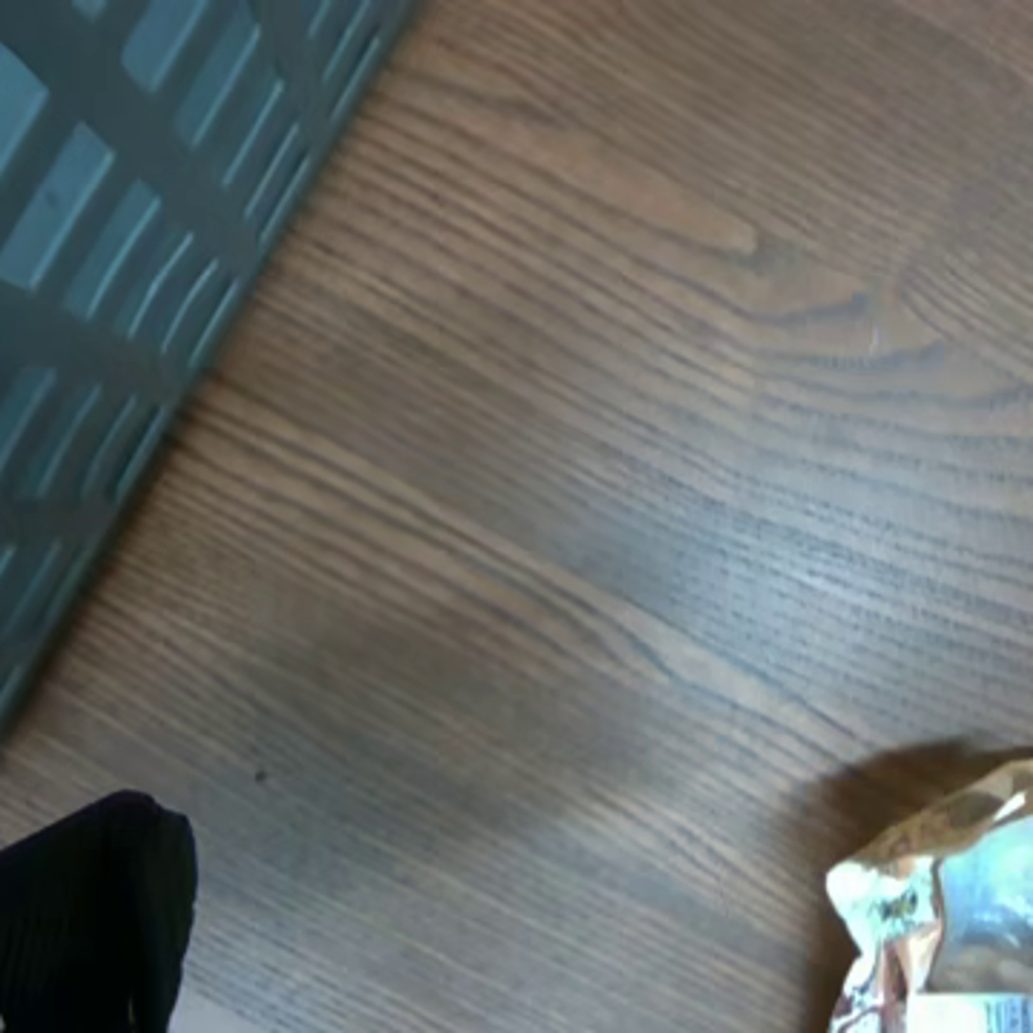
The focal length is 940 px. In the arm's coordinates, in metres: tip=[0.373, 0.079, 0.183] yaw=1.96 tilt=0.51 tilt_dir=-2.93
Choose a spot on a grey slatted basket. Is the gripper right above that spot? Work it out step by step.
Grey slatted basket: pixel (7, 354)
Spot straight below the gripper: (558, 660)
Error right in the picture ≈ -0.098 m
Error up in the picture ≈ 0.063 m
Picture right, in the arm's axes = (cos(yaw), sin(yaw)) = (cos(1.96), sin(1.96)) = (-0.379, 0.925)
Picture up, in the arm's axes = (-sin(yaw), cos(yaw)) = (-0.925, -0.379)
Move = error right × picture right + error up × picture up = -0.098 × (-0.379, 0.925) + 0.063 × (-0.925, -0.379) = (-0.021, -0.115) m
New position = tip + move = (0.373, 0.079) + (-0.021, -0.115) = (0.352, -0.036) m
Length of the move = √((-0.021)² + (-0.115)²) = 0.117 m
Lined up (within 0.02 m)? 0.117 ≥ 0.02, so no
